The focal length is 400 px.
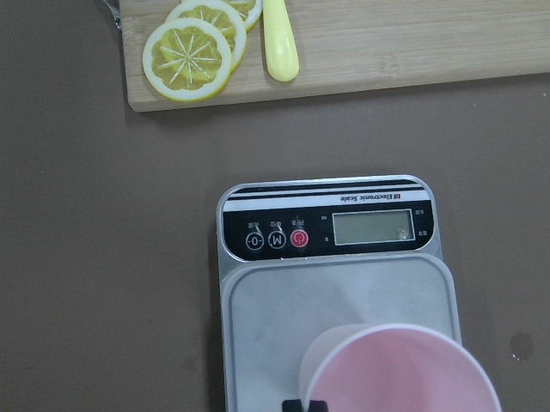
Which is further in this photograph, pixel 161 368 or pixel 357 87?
pixel 357 87

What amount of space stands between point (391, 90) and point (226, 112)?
4.98 inches

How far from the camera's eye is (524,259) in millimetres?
293

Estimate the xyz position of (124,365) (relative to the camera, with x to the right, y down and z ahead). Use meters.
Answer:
(-0.099, 0.103, 0.262)

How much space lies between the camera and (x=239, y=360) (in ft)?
0.764

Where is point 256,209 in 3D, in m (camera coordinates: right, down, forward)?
(-0.012, 0.001, 0.262)

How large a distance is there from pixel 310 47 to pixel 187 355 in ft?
0.756

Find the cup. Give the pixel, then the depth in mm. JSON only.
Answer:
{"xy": [400, 373], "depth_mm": 220}

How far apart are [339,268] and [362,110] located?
126 millimetres

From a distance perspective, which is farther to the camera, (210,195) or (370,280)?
(210,195)

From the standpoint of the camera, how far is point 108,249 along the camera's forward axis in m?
0.272

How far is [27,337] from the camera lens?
0.259 m

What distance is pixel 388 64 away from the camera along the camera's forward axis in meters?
0.291

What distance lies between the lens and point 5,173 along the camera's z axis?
0.274 m

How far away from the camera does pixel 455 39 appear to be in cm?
29.8

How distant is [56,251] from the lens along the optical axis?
0.883 ft

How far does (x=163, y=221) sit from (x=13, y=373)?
5.34 inches

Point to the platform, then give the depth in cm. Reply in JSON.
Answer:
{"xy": [275, 326], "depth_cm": 23.7}

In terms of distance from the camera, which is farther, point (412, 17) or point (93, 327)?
point (412, 17)
